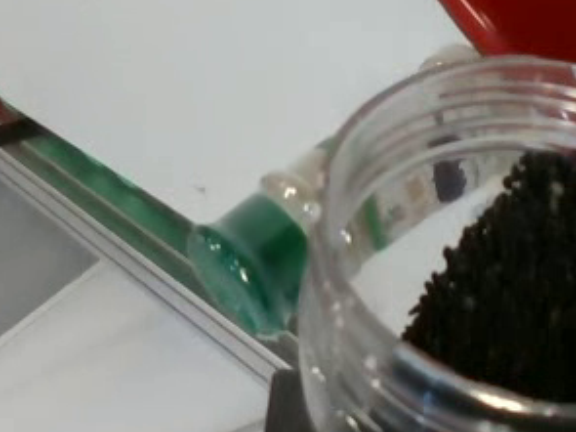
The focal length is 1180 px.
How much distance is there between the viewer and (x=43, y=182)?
1.02 meters

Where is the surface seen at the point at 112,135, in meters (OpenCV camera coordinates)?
(-0.105, -0.048, 0.702)

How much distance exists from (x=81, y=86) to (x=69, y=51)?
29 millimetres

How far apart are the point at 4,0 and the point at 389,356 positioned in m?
0.61

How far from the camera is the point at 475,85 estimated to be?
17.8 cm

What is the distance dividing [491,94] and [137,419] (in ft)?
2.39

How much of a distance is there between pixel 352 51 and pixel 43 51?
339 millimetres

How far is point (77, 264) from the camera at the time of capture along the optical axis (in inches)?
40.56

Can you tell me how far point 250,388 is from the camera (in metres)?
0.86

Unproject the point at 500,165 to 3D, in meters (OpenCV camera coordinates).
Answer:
(0.032, -0.008, 0.181)

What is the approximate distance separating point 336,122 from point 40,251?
65.4 centimetres

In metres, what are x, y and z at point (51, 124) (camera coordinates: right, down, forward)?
(-0.159, -0.062, 0.793)

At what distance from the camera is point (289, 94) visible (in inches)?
18.62

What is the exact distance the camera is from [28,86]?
782 millimetres

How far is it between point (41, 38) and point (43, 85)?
0.07 meters

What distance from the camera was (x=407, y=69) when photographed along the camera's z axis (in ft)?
1.28

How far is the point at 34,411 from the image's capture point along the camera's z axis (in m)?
0.91

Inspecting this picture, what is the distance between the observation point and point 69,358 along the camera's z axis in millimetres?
945
